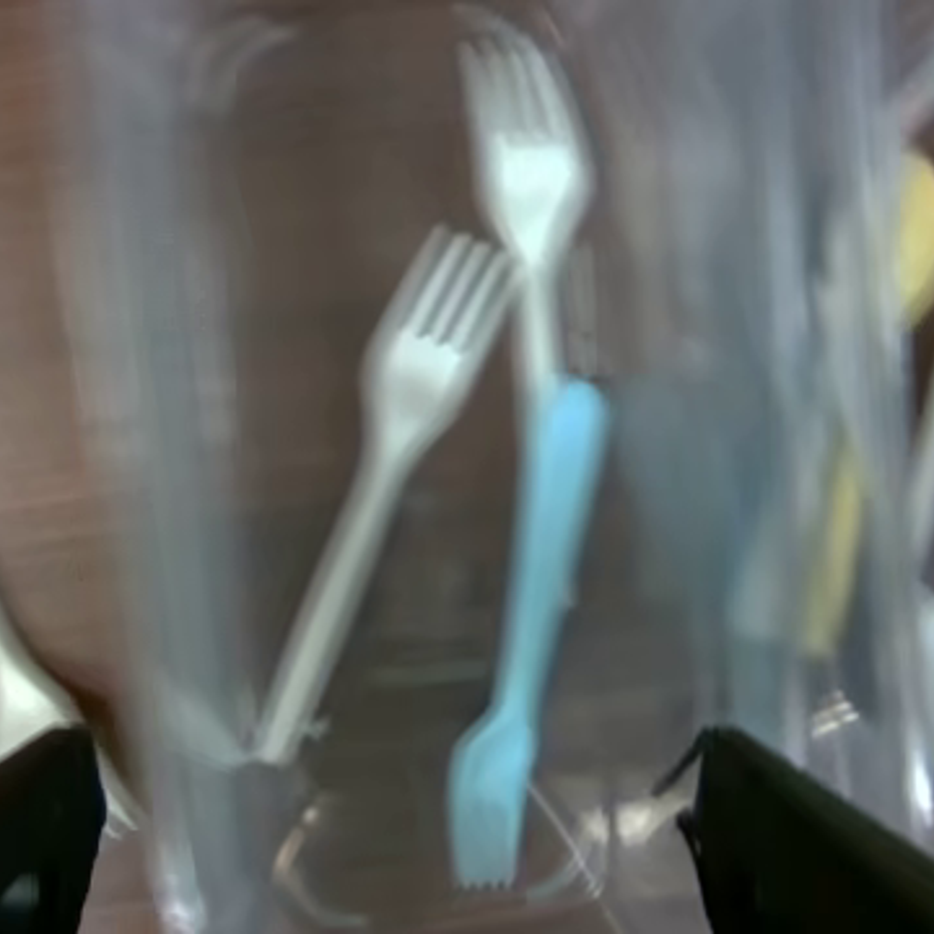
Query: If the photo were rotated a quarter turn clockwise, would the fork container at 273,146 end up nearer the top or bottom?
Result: top
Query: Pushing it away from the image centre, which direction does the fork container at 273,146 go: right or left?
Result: left
